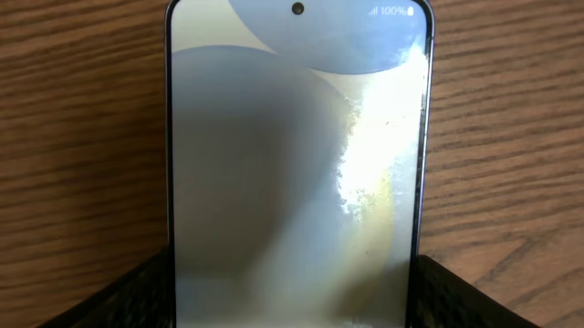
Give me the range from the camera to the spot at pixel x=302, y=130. 3.2 inches
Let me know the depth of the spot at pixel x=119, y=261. 3.9 inches
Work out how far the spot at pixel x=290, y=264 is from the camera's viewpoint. 3.4 inches
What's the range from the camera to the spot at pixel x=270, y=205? 3.3 inches
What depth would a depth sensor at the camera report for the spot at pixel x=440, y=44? 3.6 inches
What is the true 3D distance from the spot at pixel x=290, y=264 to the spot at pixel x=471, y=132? 2.8 inches
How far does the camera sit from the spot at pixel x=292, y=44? 3.1 inches
